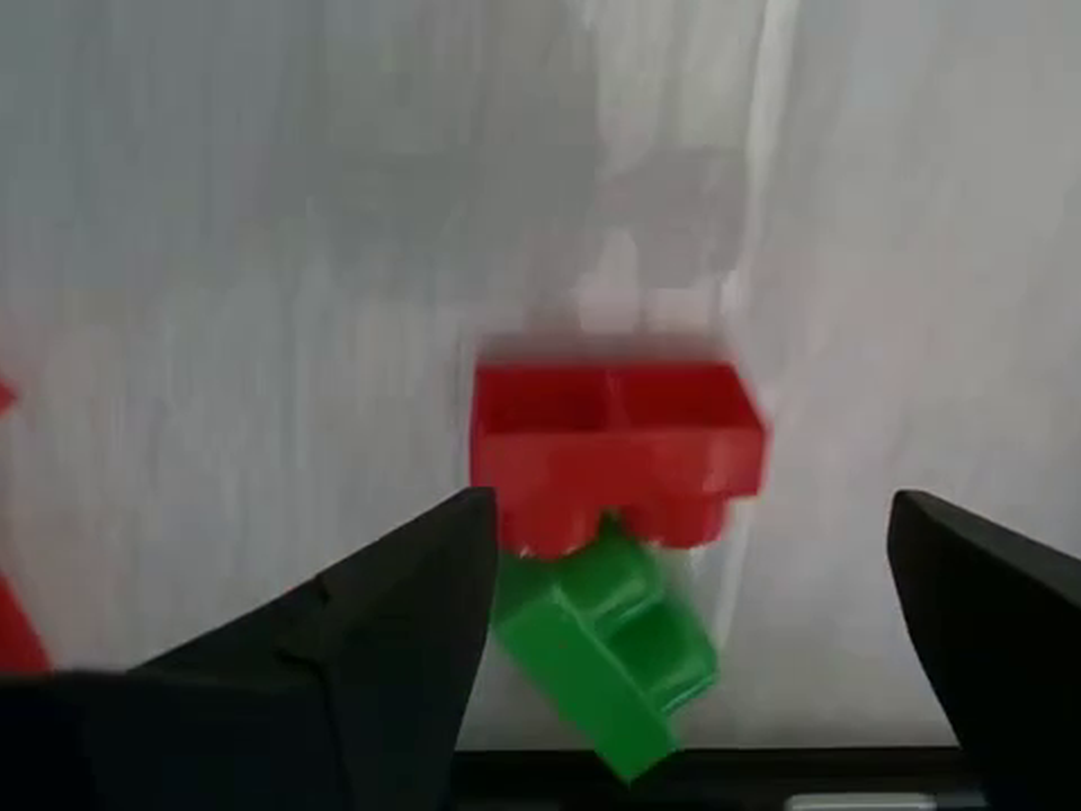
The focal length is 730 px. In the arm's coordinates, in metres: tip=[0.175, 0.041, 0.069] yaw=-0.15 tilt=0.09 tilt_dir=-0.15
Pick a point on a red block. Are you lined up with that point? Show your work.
Red block: at (633, 438)
Where the gripper would land: (651, 393)
Offset right in the picture: about -0.005 m
Offset up in the picture: about -0.007 m
Picture right, in the arm's axes = (cos(yaw), sin(yaw)) = (cos(-0.15), sin(-0.15)) = (0.989, -0.149)
Picture up, in the arm's axes = (-sin(yaw), cos(yaw)) = (0.149, 0.989)
Move = offset right * picture right + offset up * picture up = -0.005 * (0.989, -0.149) + (-0.007) * (0.149, 0.989) = (-0.006, -0.006) m
Target = tip + move = (0.175, 0.041) + (-0.006, -0.006) = (0.169, 0.035) m
Length of the move = sqrt((-0.006)^2 + (-0.006)^2) = 0.008 m
Lined up (within 0.02 m)? 0.008 < 0.02, so yes
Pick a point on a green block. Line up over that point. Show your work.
Green block: at (609, 643)
Where the gripper would land: (651, 393)
Offset right in the picture: about -0.010 m
Offset up in the picture: about -0.069 m
Picture right, in the arm's axes = (cos(yaw), sin(yaw)) = (cos(-0.15), sin(-0.15)) = (0.989, -0.149)
Picture up, in the arm's axes = (-sin(yaw), cos(yaw)) = (0.149, 0.989)
Move = offset right * picture right + offset up * picture up = -0.010 * (0.989, -0.149) + (-0.069) * (0.149, 0.989) = (-0.020, -0.067) m
Target = tip + move = (0.175, 0.041) + (-0.020, -0.067) = (0.155, -0.026) m
Length of the move = sqrt((-0.020)^2 + (-0.067)^2) = 0.070 m
Lined up already (within 0.02 m)? 0.070 >= 0.02, so no
